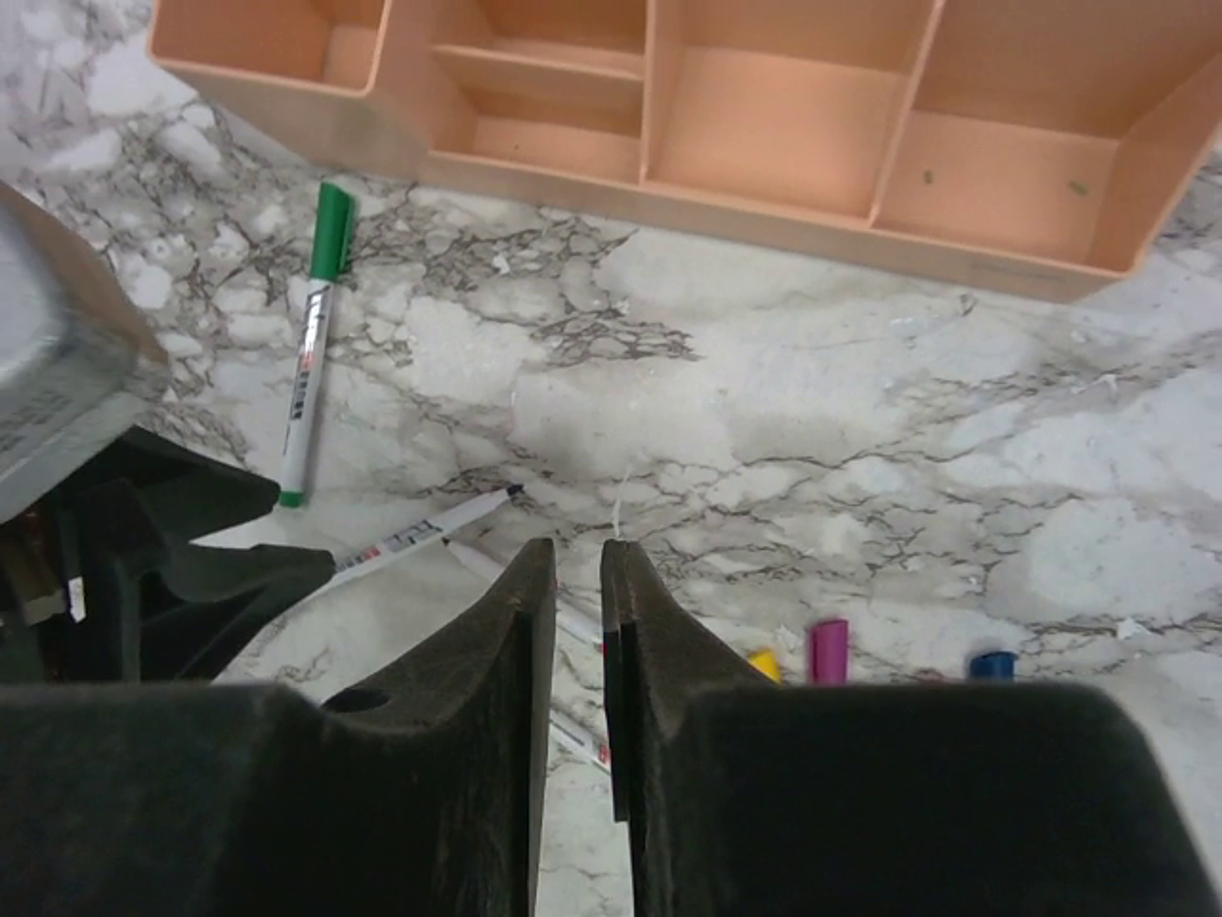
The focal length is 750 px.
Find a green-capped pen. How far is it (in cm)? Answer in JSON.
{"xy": [337, 209], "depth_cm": 31.8}
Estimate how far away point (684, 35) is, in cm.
26.0
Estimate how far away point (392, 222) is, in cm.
32.4
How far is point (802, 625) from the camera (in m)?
0.294
